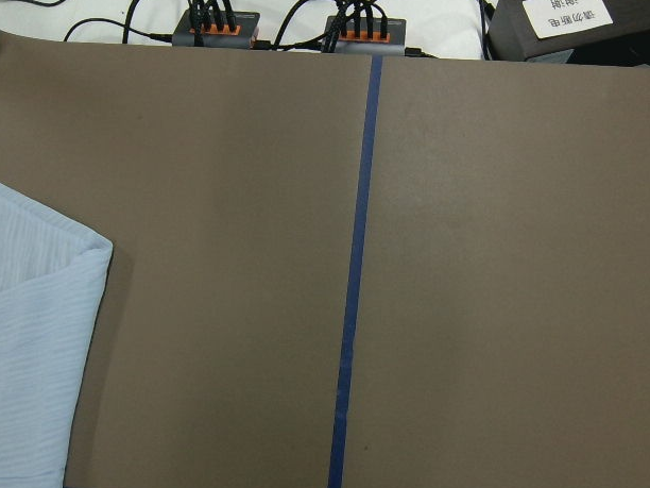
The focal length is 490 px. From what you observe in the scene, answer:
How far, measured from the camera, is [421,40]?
582 millimetres

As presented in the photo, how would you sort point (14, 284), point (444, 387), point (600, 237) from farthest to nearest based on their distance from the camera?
point (14, 284)
point (600, 237)
point (444, 387)

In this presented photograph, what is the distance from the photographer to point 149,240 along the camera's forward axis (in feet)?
1.406

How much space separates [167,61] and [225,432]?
0.344 metres

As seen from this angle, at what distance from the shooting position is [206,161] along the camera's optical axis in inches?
17.52

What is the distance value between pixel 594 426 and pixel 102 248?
0.417 metres

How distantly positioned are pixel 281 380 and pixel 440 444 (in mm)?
129

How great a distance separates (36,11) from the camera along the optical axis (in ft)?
2.092

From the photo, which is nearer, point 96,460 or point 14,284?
point 96,460

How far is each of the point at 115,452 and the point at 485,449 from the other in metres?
0.282

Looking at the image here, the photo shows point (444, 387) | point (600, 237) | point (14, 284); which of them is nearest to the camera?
point (444, 387)

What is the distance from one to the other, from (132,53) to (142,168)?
12.4cm

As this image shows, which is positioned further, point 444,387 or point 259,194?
point 259,194

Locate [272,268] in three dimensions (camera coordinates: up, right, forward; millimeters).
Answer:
(-21, -44, 412)

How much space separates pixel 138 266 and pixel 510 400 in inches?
12.62

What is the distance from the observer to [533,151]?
42.5cm

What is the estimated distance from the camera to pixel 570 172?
418 millimetres

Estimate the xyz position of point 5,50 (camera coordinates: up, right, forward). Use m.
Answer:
(0.191, -0.315, 0.488)

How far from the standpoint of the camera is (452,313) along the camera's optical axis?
0.392m

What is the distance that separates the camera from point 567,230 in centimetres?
40.4

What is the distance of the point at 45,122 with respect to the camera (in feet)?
1.534

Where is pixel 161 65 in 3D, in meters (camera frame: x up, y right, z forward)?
(0.172, -0.157, 0.476)

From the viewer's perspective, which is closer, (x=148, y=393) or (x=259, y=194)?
(x=148, y=393)
